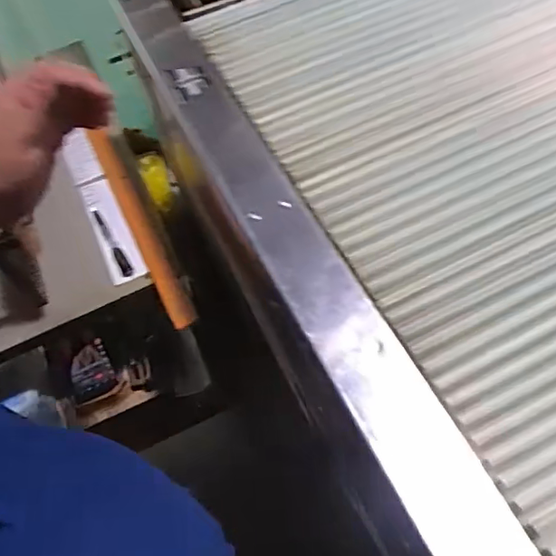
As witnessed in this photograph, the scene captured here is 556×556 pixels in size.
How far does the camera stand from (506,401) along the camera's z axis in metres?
0.414

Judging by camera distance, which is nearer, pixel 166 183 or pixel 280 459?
pixel 166 183

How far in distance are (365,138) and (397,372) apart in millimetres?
252

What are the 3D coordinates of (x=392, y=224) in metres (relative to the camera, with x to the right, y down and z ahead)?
(0.101, -0.047, 0.502)

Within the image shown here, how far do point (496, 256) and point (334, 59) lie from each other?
296 mm

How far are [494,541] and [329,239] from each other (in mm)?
260

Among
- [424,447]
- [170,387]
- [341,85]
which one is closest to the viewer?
[424,447]

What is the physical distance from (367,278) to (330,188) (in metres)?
0.103

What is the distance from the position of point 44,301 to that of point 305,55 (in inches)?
18.84

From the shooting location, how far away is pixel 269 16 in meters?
0.700

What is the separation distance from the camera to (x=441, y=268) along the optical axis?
1.557 feet

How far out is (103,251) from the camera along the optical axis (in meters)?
0.843

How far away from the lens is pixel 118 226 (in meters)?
0.876

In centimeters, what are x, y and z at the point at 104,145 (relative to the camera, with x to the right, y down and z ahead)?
(-29.5, -22.5, 96.9)

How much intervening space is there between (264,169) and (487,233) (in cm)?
21.3

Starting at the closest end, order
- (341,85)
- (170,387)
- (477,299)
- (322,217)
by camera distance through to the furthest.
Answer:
(477,299) < (322,217) < (341,85) < (170,387)

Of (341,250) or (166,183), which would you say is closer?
(341,250)

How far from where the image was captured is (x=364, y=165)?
54.1 centimetres

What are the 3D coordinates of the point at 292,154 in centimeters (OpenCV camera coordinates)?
(1.5, -12.2, 56.3)

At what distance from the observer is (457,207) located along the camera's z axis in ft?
1.658

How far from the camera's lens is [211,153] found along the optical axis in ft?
1.888

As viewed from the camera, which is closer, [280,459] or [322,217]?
[322,217]

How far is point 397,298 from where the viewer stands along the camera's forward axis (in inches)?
18.29
